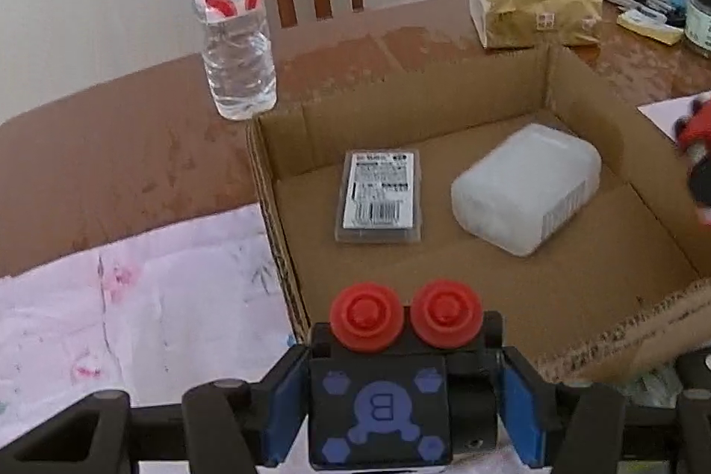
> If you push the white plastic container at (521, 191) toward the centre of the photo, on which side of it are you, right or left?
Right
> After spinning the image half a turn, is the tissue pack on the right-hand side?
No
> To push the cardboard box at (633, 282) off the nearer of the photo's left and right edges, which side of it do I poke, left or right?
Left
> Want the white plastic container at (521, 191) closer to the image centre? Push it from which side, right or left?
Right
